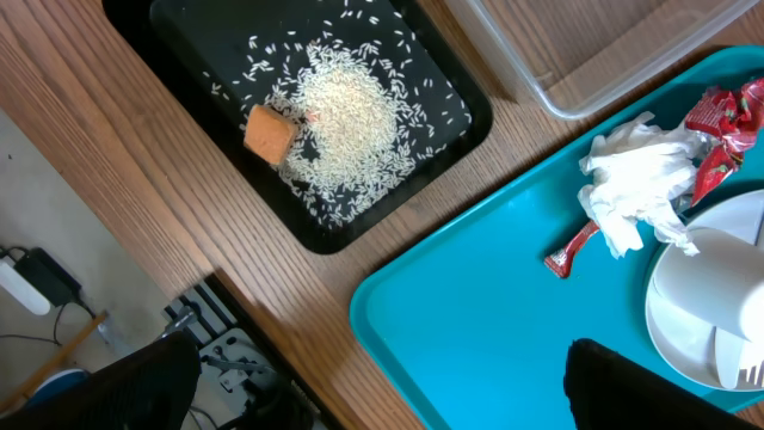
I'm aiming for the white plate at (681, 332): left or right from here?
right
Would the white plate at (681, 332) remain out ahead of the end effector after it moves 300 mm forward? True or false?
false
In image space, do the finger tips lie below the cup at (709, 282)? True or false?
true
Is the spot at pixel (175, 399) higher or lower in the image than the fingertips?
lower
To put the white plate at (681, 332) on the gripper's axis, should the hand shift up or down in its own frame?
down
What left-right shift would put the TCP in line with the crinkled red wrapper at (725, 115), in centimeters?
right: 23.5 cm
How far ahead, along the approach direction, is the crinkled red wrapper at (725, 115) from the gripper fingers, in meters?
0.197 m
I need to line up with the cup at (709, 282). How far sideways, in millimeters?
right: 247 mm
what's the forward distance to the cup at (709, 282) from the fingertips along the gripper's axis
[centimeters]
16.8 cm
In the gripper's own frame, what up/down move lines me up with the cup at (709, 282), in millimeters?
down: 100 mm
